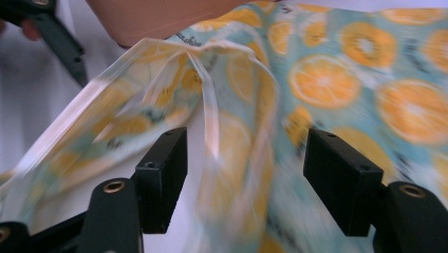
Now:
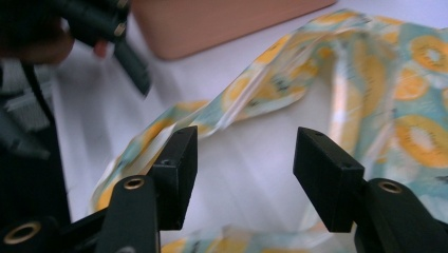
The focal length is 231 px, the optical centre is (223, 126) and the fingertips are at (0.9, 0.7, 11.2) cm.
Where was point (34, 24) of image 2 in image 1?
out of view
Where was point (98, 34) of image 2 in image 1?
[19, 8]
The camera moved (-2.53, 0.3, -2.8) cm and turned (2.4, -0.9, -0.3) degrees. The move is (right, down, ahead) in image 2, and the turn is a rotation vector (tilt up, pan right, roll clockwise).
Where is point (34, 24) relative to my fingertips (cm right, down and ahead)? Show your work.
Match in image 1: out of view, so can't triangulate
Estimated depth ≈ 15.9 cm
Right of the camera ≈ -13.2 cm
Down from the camera ≈ -7.1 cm
From the fingertips = (right, down, depth) - fingertips = (-13.2, -7.1, 15.9) - (0.9, 0.7, 11.2) = (-14.1, -7.8, 4.7) cm
Is that point where the fingertips would close? no
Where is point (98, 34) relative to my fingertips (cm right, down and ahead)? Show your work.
Match in image 1: (19, 8)
Lens distortion: small
With the camera's turn undone = (19, 8) rotated by (-2.4, 0.9, 0.3) degrees = (30, 20)
Shift in x = 30 - 98 = -68 px
Pixels from centre = 30 - 223 = -193 px
Depth = (focal length × move right - pixels from centre × move ahead) / shift = (231 × (-2.53) - (-193) × (-2.8)) / (-68) = (-584.43 - 540.4) / (-68) = -1124.83 / (-68) = 16.5 cm
Right of the camera = (x - centre x) × depth / focal length = (98 - 223) × 16.5 / 231 = -8.9 cm
Down from the camera = (y - centre y) × depth / focal length = (34 - 126) × 16.5 / 231 = -6.6 cm
From the fingertips = (right, down, depth) - fingertips = (-8.9, -6.6, 16.5) - (0.9, 0.7, 11.2) = (-9.8, -7.3, 5.3) cm
Is that point where the fingertips would close? no
